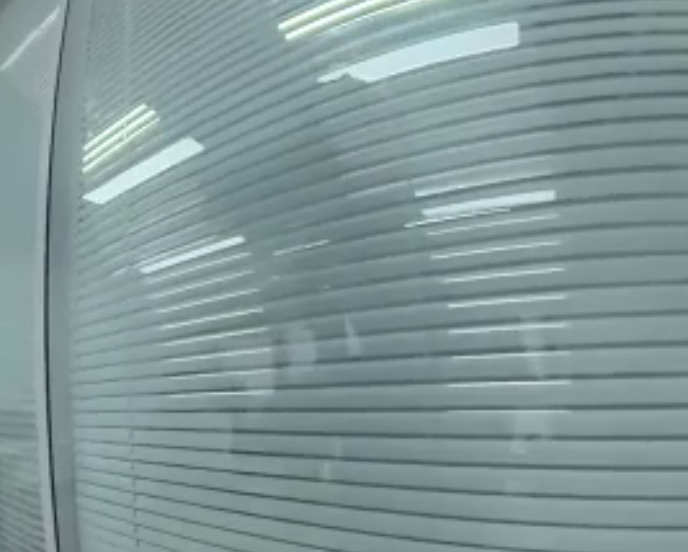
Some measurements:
**Question:** closer one? pixel [114, 408] / pixel [362, 313]
Options: pixel [114, 408] | pixel [362, 313]
**Answer:** pixel [362, 313]

**Question:** Can you tell how far pixel [266, 104] is from the camera?
Options: 42.3 inches | 14.9 inches | 25.1 inches
**Answer:** 14.9 inches

**Question:** Find the depth of pixel [235, 174].
Options: 6.9 inches | 10.1 inches | 14.7 inches | 4.7 inches
**Answer:** 14.7 inches

**Question:** From this vantage point, how far off is pixel [96, 450]?
Options: 42.9 inches | 14.3 inches | 24.8 inches
**Answer:** 14.3 inches

**Question:** Which is at less depth: pixel [73, 181] or pixel [310, 223]?
Options: pixel [73, 181] | pixel [310, 223]
**Answer:** pixel [310, 223]

**Question:** Could you tell me how far apart pixel [362, 313] and pixel [114, 408] really are?
Options: 22.8 inches | 11.7 inches
**Answer:** 11.7 inches

**Question:** How far off is pixel [310, 223] from pixel [96, 450]?
Options: 28.3 inches | 14.1 inches
**Answer:** 14.1 inches

**Question:** Roughly how far is pixel [266, 104] from pixel [73, 181] in the actual scene?
Options: 7.8 inches | 12.3 inches
**Answer:** 12.3 inches

